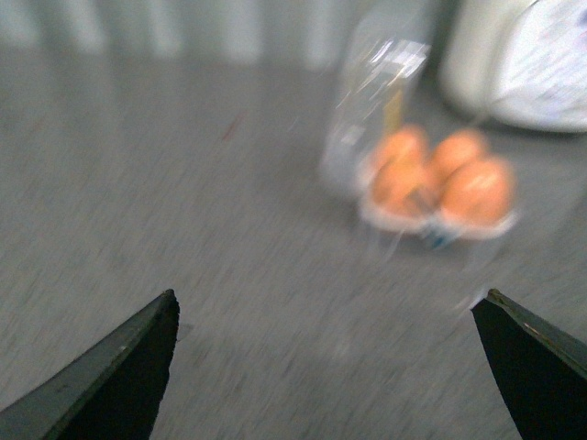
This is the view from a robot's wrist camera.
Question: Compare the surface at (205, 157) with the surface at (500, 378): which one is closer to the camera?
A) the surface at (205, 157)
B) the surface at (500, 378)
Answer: B

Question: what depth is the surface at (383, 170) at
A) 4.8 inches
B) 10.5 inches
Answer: B

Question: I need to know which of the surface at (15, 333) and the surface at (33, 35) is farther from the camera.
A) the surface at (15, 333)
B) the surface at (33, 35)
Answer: B

